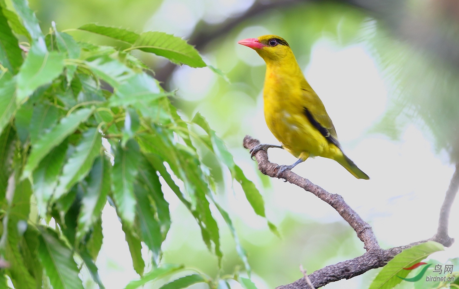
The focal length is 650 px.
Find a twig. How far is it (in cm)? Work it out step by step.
Location: (319, 193)
Edge pixels: (243, 142), (379, 247)
Span in the image = √((379 − 243)² + (247 − 142)²) = 172 px
Real span ≈ 18.8 cm
Distance = focal length × real span ÷ span in the image = 650 × 18.8 ÷ 172 = 71.0 cm
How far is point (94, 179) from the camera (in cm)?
52.5
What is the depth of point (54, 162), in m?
0.523
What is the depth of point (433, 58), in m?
0.748
